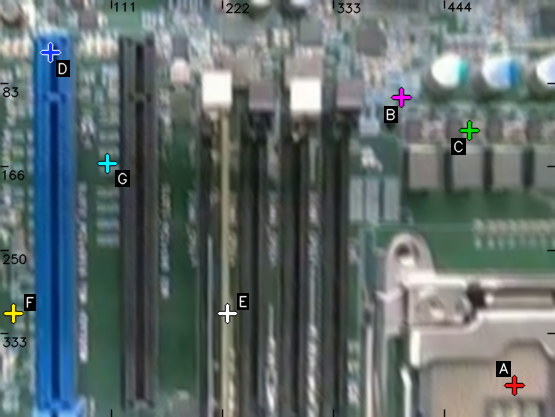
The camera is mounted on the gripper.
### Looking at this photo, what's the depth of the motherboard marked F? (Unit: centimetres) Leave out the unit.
20

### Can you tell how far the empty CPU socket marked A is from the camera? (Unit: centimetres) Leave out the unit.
21

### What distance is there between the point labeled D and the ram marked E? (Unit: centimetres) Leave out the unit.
8

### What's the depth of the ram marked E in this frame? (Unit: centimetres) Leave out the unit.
20

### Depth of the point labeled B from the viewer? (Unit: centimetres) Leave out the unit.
21

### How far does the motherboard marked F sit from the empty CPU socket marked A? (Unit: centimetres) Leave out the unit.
13

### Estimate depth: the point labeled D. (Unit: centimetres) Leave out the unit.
19

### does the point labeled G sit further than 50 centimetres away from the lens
No.

